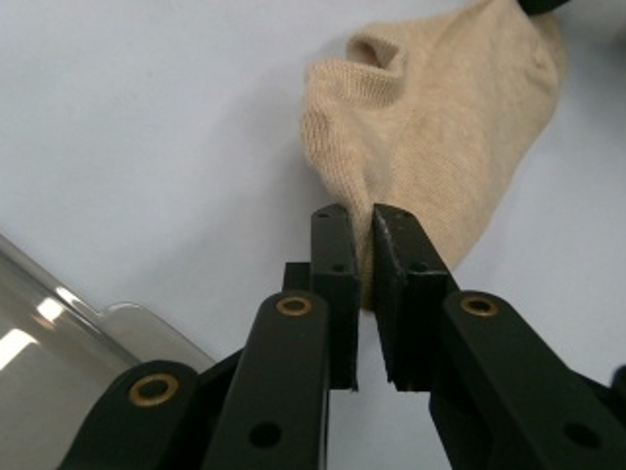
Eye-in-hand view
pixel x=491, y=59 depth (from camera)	0.161 meters.
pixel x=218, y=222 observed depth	0.119 meters.
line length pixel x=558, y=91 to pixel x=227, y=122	0.144 meters.
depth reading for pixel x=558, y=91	0.181 meters.
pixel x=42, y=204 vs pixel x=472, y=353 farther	Pixel x=42, y=204.
